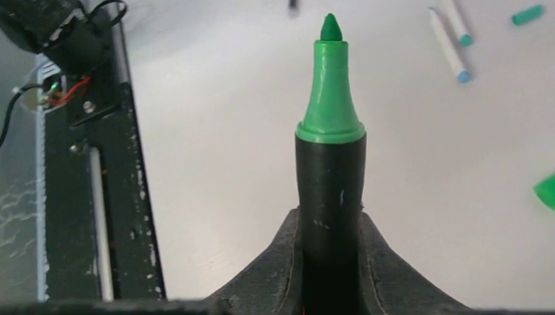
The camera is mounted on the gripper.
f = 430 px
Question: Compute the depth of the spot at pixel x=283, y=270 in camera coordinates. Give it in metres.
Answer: 0.092

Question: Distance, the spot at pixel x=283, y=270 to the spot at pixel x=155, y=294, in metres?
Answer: 0.370

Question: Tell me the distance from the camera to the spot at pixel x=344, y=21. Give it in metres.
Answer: 0.520

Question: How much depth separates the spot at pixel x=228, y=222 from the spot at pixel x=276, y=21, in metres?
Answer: 0.117

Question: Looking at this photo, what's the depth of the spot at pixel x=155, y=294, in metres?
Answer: 0.427

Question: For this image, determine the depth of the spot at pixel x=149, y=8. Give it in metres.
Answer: 0.653

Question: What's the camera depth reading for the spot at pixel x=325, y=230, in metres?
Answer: 0.099

